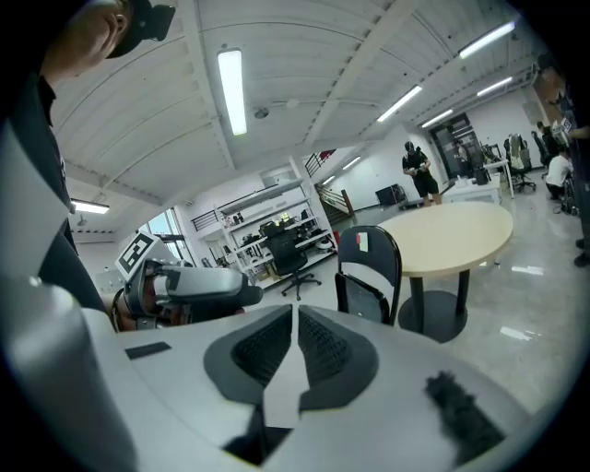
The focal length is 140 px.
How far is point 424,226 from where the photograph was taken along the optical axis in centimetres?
68.1

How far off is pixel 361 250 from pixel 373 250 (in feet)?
0.275

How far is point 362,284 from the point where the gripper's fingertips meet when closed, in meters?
0.561

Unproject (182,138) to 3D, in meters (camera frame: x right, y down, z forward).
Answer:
(-1.705, -1.480, 1.441)

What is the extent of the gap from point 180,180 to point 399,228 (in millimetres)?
3711

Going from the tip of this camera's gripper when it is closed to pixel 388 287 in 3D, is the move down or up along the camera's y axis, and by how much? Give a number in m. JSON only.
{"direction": "down", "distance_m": 0.119}

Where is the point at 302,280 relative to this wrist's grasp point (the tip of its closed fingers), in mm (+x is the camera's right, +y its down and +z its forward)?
(79, 639, 2135)

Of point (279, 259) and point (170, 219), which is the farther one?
point (170, 219)

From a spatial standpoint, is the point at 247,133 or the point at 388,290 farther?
the point at 247,133

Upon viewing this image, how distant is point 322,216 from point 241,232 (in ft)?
6.116

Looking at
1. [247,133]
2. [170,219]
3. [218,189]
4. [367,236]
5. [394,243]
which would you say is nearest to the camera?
[394,243]

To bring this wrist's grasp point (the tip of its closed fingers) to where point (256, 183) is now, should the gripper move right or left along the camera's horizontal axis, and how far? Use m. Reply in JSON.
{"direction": "left", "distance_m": 2.561}

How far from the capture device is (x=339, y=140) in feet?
11.708

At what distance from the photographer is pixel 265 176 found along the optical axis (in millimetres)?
8455

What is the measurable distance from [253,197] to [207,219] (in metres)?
6.937

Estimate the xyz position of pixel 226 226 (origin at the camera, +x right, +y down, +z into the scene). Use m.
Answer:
(-1.359, -0.235, 2.453)

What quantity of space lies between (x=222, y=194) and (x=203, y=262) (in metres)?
4.197

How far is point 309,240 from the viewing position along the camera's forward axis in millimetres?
2790

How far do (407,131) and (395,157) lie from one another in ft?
3.274

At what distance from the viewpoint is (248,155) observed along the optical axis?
2801 millimetres

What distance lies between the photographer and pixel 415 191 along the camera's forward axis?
3818 mm

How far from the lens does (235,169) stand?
9.388 feet

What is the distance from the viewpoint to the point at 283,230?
2.541 metres

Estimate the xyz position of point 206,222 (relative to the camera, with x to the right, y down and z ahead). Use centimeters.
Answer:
(-574.1, -100.5, 772.4)

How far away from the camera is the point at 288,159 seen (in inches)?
129.13

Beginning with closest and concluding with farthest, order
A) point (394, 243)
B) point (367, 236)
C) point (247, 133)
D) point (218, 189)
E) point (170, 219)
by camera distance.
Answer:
point (394, 243) → point (367, 236) → point (247, 133) → point (170, 219) → point (218, 189)
